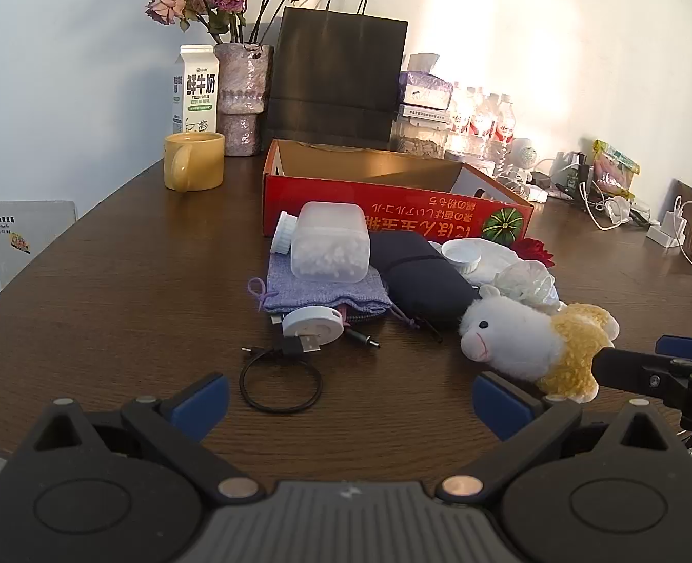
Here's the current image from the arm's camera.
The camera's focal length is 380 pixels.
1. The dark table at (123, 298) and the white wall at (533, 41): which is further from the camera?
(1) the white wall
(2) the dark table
(1)
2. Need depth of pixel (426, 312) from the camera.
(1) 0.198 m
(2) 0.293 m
(2)
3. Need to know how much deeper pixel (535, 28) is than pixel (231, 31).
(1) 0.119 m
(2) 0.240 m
(1)
